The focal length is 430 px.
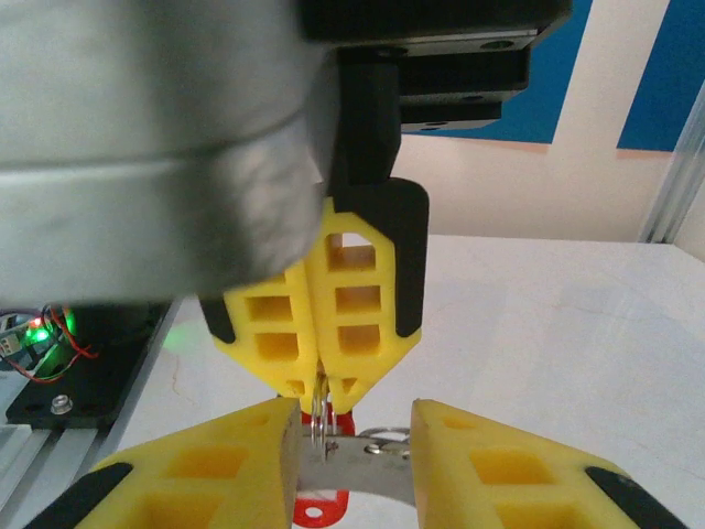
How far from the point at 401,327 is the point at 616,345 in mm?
413

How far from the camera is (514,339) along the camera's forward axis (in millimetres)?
422

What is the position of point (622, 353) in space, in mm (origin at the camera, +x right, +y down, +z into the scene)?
(264, 86, 416)

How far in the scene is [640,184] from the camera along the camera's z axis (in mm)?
697

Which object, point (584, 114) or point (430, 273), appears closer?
point (430, 273)

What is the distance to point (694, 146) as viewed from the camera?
657 mm

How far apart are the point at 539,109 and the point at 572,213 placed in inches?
7.43

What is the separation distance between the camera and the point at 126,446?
283 mm

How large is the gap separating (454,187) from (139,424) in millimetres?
534

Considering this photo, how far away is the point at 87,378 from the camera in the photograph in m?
0.319

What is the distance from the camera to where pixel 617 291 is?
524 mm

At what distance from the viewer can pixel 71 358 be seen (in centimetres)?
33.5

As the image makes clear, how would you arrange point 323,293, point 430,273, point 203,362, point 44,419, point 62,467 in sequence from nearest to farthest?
point 323,293 → point 62,467 → point 44,419 → point 203,362 → point 430,273

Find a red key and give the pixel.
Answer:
[321,510]

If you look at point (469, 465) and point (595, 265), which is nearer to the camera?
point (469, 465)

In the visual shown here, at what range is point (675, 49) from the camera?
59.9 centimetres

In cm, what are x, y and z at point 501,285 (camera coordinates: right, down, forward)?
(18.0, 2.6, 51.5)

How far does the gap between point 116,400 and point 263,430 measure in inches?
11.15
